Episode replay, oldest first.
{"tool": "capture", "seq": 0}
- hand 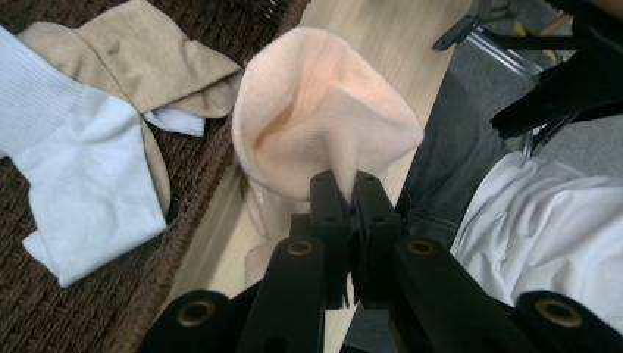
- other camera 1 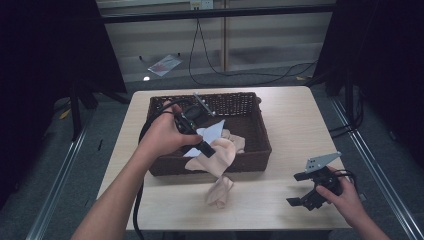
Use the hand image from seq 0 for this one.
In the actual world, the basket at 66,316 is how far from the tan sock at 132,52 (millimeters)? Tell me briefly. approx 205mm
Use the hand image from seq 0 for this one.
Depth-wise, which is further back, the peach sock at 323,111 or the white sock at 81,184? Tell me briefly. the white sock
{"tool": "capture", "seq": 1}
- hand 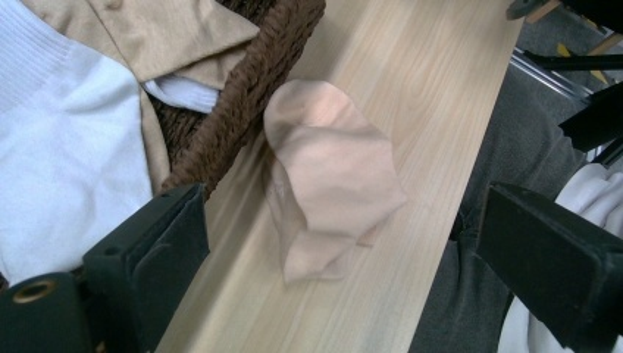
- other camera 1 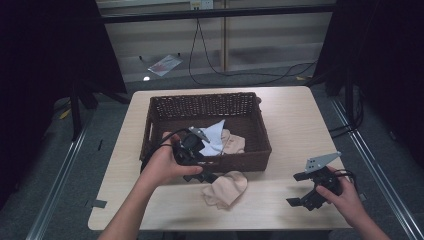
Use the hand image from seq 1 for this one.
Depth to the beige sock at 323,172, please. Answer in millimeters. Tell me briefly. The beige sock at 323,172 sits about 195mm away.
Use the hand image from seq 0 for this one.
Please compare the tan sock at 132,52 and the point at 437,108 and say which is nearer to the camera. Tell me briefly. Pretty sure it's the tan sock at 132,52.
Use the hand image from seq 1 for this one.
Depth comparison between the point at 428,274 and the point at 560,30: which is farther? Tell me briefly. Looks like the point at 560,30.
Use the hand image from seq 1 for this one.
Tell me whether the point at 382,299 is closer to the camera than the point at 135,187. no
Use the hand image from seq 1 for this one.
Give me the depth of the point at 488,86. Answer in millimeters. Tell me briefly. It's about 294mm away.
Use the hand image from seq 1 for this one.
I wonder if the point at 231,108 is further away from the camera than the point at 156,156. no
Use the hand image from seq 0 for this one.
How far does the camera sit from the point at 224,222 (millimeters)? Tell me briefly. It's roughly 277mm from the lens.
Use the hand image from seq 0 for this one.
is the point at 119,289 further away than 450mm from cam no
